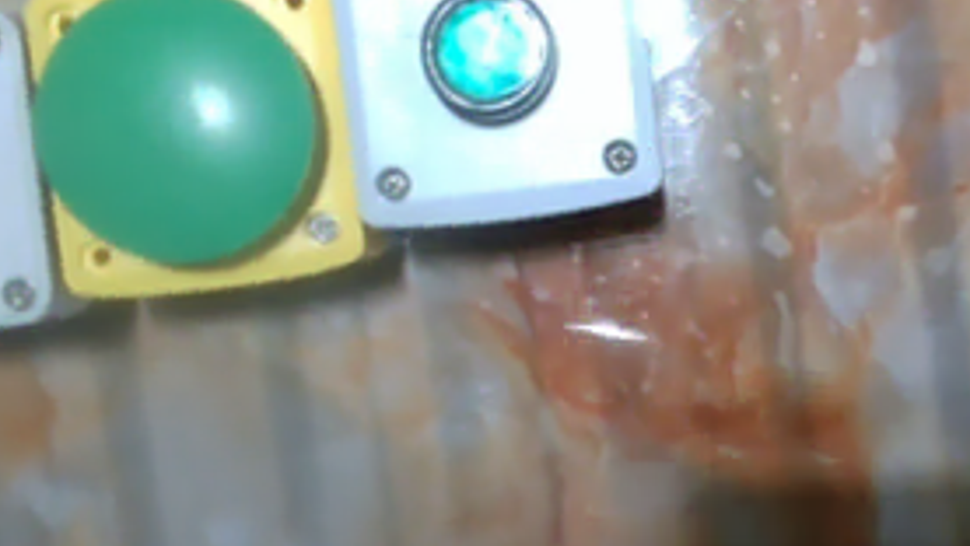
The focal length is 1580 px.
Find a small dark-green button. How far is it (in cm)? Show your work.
Position in the image: (180, 131)
Edges: (74, 23), (279, 229)
Size in pixels = √((279 - 74)² + (229 - 23)²) = 291 px
True size ≈ 6.2 cm
Depth = focal length × true size / size in pixels = 1580 × 6.2 / 291 = 33.7 cm
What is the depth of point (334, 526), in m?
0.437
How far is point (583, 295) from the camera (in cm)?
43.1
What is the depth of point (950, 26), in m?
0.424
